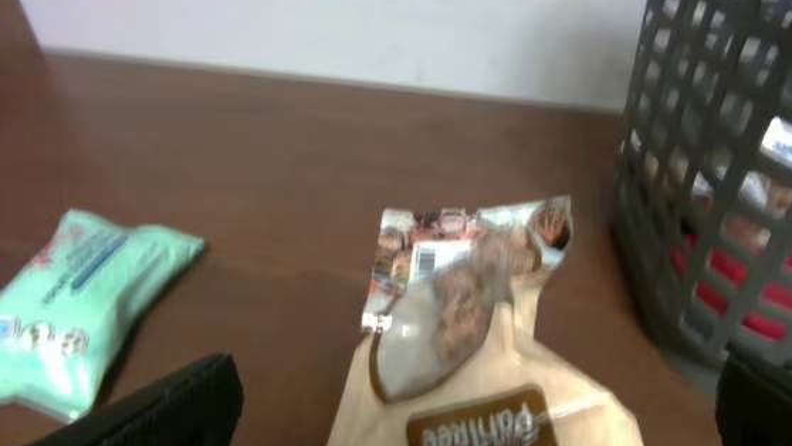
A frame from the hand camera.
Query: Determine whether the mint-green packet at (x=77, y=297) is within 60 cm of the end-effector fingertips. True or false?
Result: true
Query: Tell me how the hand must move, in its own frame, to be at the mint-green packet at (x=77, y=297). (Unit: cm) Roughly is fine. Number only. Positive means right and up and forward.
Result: -21, -8, 13
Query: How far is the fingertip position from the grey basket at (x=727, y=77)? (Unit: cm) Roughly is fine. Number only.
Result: 19
